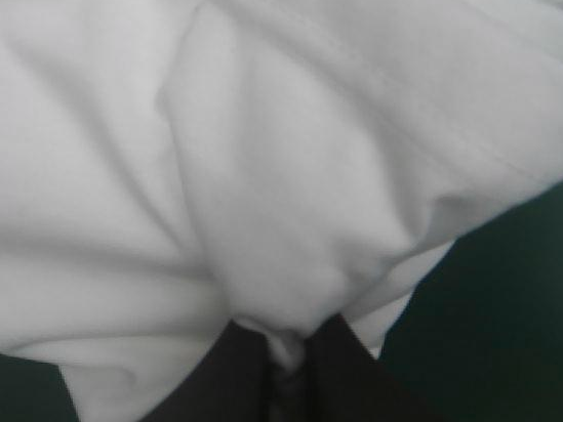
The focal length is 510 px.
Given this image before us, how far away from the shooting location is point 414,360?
0.132m

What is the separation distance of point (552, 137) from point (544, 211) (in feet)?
0.058

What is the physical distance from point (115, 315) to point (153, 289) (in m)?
0.013

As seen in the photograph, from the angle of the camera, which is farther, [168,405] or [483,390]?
[483,390]

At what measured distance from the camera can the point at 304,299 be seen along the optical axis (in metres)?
0.106

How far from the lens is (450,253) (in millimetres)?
128

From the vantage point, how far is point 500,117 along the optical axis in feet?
0.370

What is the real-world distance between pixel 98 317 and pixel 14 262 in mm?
31

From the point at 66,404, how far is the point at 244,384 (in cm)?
13.1

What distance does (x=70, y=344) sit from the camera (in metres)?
0.144

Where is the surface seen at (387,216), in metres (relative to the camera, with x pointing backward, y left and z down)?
(-0.115, -0.024, 0.001)

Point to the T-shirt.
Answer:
(208, 125)

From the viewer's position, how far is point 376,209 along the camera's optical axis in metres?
0.115

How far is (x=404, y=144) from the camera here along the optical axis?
11.7 centimetres

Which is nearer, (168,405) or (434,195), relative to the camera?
(168,405)

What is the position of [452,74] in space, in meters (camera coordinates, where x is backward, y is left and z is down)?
(-0.116, -0.039, -0.031)

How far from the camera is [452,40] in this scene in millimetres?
116
